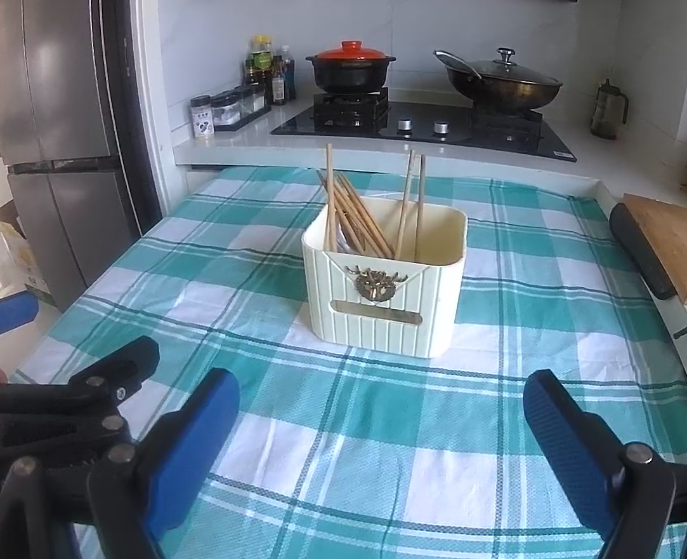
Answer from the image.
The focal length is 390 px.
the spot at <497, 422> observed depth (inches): 13.5
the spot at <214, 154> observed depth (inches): 35.4
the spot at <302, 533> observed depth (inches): 10.6
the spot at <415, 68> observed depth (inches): 45.8
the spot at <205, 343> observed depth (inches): 17.6
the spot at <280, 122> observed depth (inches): 40.7
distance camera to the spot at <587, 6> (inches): 33.4
